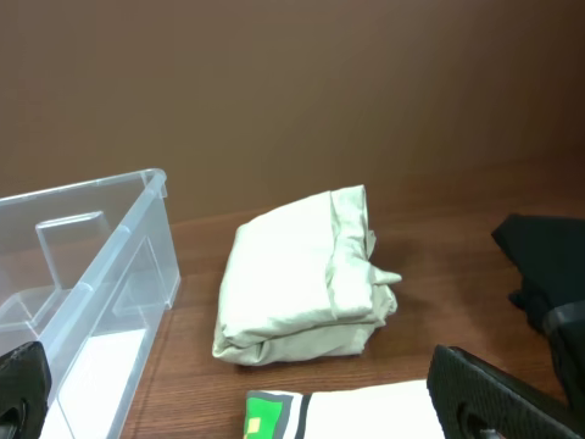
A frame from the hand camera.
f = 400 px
Is the white fabric @ (307, 299) too wide to be grasped by fingers that can open only to 8.7 in? Yes or no?
no
To get the white fabric @ (307, 299) over to the dark garment @ (578, 261), would it have to go right or left in the image?
right
